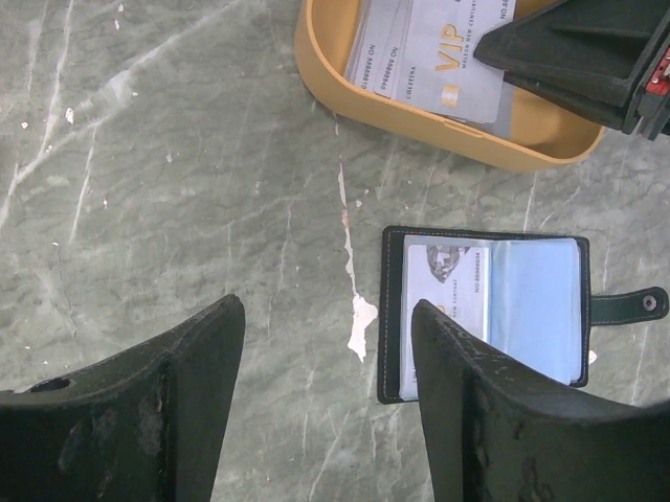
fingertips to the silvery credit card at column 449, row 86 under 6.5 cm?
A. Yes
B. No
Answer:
B
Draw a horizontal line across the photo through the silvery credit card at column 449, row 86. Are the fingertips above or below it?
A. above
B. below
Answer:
B
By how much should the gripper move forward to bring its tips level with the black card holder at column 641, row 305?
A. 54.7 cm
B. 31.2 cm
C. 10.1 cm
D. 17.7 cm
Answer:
C
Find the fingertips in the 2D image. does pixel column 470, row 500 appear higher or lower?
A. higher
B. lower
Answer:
B
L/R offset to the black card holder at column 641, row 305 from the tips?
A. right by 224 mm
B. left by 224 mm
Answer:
A
